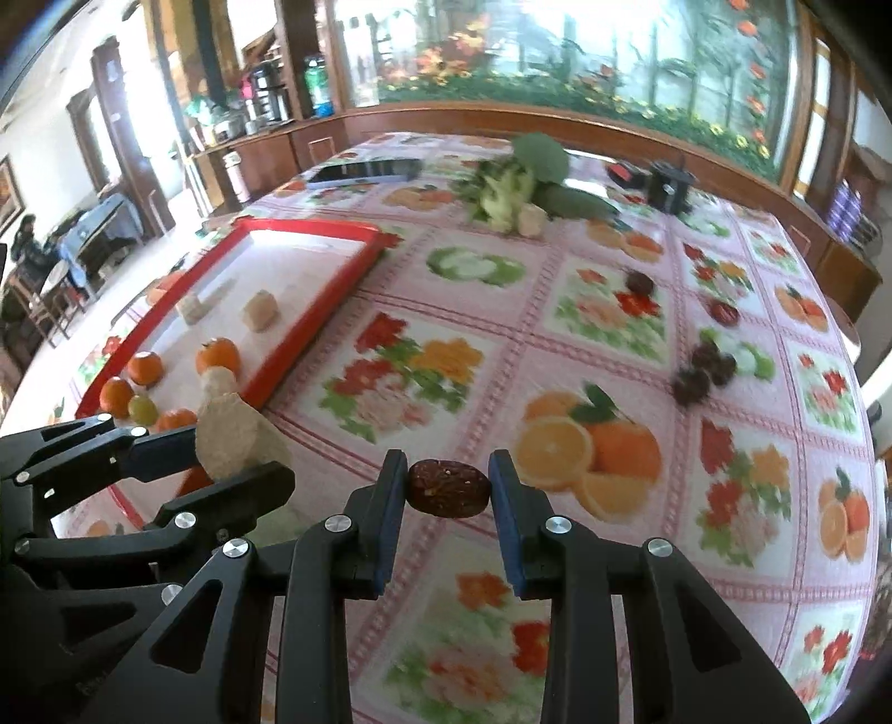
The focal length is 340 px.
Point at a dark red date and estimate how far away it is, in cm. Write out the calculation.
Location: (450, 489)
Endpoints: (446, 518), (451, 460)
Apparent size = sqrt((451 - 446)^2 + (518 - 460)^2) = 58 px
Real size ≈ 2.0 cm
Depth = focal length * real size / apparent size = 340 * 2.0 / 58 = 11.7 cm
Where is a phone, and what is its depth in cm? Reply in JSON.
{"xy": [364, 170], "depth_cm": 43.5}
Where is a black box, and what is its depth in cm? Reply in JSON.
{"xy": [673, 192], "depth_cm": 32.3}
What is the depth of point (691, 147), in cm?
74.4
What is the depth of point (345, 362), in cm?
22.5
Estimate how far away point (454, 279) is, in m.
0.269
